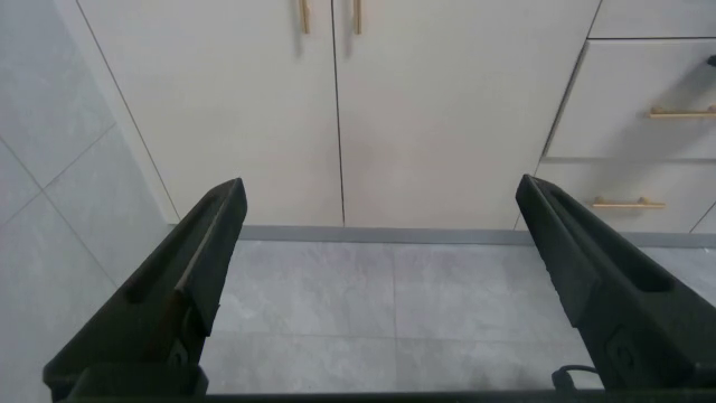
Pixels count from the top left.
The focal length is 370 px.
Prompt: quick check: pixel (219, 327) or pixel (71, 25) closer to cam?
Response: Pixel (71, 25)

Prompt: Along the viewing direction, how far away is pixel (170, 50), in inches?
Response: 22.6 inches

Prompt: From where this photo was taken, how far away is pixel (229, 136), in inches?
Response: 26.7 inches

